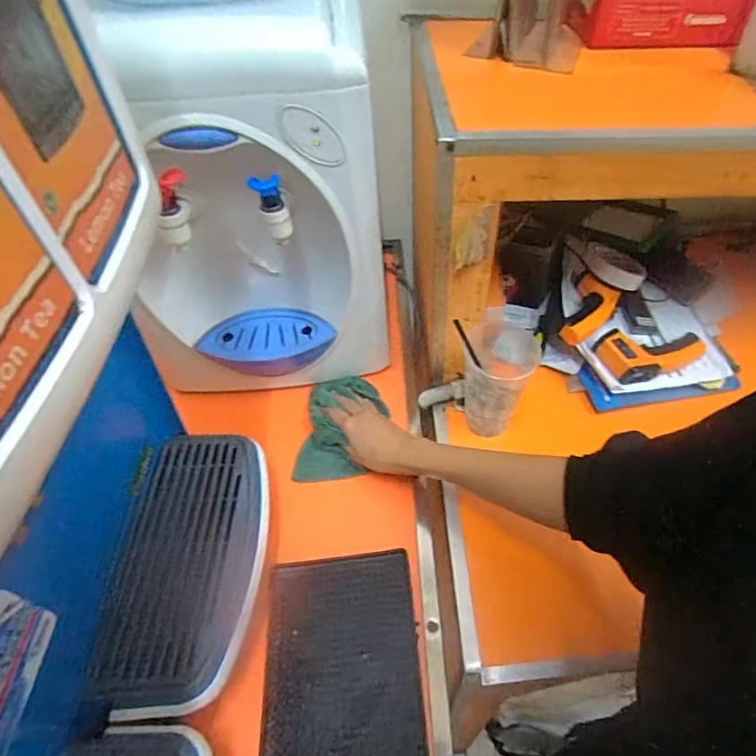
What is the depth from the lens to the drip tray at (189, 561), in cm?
50.1
